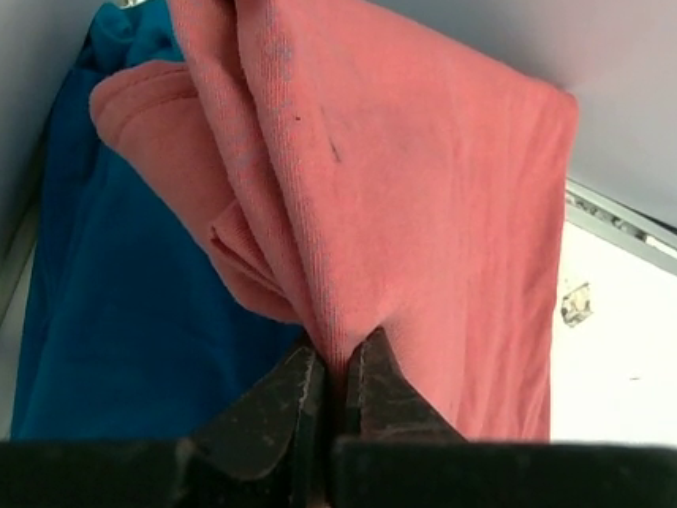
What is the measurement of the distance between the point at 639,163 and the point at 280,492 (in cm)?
37.4

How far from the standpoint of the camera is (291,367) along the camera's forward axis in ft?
0.359

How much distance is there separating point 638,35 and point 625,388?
0.764 ft

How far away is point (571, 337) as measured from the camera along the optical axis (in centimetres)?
38.0

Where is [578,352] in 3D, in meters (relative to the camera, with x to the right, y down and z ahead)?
(0.151, 0.062, 0.381)

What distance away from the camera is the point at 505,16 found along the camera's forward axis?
0.275m

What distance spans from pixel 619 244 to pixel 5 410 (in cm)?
38.7

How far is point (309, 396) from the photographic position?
97 mm

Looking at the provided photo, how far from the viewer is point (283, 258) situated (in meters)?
0.130

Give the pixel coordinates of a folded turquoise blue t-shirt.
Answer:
(127,291)

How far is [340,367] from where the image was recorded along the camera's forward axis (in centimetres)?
12.1

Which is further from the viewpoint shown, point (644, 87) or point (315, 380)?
point (644, 87)

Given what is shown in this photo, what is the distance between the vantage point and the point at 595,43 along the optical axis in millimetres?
276

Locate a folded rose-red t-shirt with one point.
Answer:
[396,181]

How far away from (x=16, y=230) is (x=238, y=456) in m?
0.243

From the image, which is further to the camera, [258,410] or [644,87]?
[644,87]

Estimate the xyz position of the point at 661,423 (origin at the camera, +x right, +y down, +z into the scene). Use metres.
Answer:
(0.219, 0.115, 0.406)

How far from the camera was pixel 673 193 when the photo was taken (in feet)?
1.320

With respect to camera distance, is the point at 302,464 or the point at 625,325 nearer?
the point at 302,464
